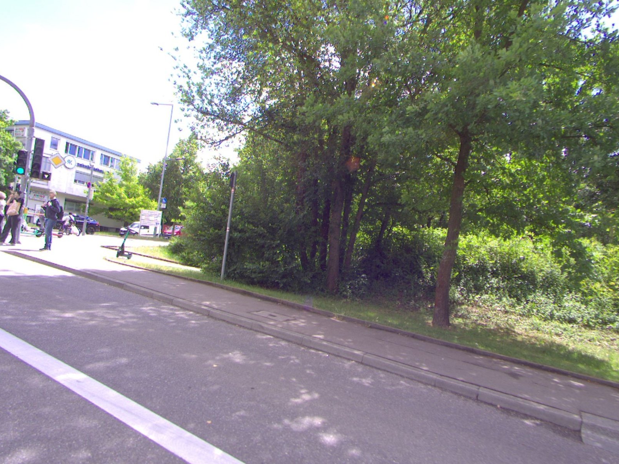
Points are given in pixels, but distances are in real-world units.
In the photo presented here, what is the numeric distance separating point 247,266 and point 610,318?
9.77 meters

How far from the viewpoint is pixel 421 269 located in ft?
42.6

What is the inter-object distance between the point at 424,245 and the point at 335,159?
6008 millimetres

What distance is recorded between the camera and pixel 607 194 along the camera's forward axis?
51.3 ft

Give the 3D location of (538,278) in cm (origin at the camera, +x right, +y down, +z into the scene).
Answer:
(692, 136, 1138)

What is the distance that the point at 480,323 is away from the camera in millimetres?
10068

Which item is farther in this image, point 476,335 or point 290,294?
point 290,294

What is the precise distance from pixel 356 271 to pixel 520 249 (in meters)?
5.45

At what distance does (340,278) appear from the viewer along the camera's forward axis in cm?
1175

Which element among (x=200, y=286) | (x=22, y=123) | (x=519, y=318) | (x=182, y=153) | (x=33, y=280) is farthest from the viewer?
(x=22, y=123)

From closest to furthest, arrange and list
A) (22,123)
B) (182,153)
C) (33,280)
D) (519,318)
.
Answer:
(33,280)
(519,318)
(182,153)
(22,123)

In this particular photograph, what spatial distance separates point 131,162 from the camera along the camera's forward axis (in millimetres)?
54118

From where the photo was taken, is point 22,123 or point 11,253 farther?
point 22,123

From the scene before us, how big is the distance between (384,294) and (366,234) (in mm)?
2671

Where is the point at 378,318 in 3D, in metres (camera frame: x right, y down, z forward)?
(1.47, 1.78, 8.07)

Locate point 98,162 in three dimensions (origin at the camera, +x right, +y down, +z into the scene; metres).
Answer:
(-26.96, -8.54, 49.38)

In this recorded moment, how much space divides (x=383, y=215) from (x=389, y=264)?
5.59 feet

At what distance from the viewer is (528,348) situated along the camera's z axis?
7180mm

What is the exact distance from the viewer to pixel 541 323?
32.3 ft

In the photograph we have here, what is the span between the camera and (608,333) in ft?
30.2

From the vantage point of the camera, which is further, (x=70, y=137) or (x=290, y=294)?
(x=70, y=137)

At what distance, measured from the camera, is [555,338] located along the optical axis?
9108mm

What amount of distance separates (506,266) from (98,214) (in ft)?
171
